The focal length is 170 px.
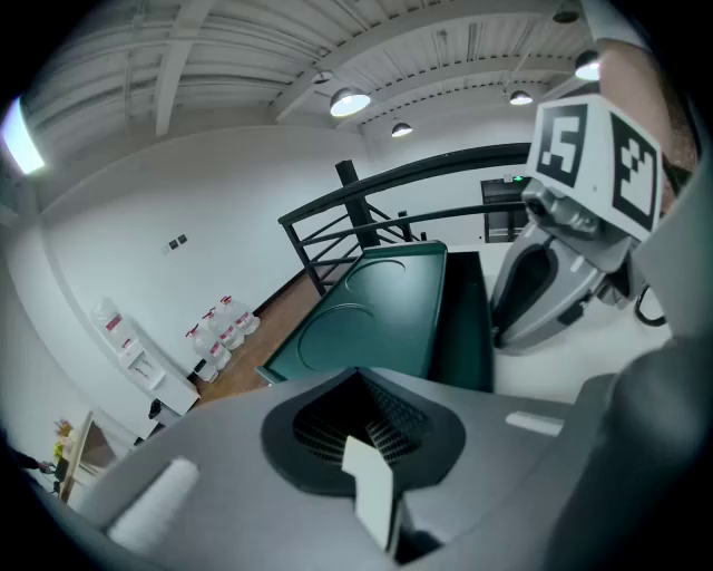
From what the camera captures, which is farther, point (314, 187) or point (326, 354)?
point (314, 187)

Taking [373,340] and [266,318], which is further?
[266,318]

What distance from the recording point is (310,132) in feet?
8.863

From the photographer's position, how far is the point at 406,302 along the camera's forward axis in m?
0.170

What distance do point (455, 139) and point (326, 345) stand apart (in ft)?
15.847

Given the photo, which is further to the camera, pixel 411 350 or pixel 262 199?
pixel 262 199

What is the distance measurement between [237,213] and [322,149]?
2268 mm

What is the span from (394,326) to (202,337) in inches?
110.07

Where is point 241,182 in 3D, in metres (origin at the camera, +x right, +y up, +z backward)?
(-1.731, 1.536, -2.023)

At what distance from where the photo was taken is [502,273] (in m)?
0.147

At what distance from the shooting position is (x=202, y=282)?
1.856 m

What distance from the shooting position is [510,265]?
13.9cm

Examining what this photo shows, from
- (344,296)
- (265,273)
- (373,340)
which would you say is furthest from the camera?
(265,273)

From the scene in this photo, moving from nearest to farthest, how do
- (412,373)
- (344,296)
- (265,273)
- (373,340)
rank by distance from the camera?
(412,373) < (373,340) < (344,296) < (265,273)

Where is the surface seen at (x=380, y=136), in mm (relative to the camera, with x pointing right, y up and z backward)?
(656, 3943, -3627)

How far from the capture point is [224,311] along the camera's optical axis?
2.119 metres

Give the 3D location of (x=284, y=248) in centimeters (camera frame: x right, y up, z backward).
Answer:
(-124.3, 62.4, -277.2)

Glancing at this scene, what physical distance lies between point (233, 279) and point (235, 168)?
5.523 feet

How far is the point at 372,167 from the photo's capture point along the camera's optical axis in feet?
14.058

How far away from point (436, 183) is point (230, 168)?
3.798 meters

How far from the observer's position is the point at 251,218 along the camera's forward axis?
2258mm

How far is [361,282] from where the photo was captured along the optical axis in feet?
0.755

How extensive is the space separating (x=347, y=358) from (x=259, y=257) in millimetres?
2826
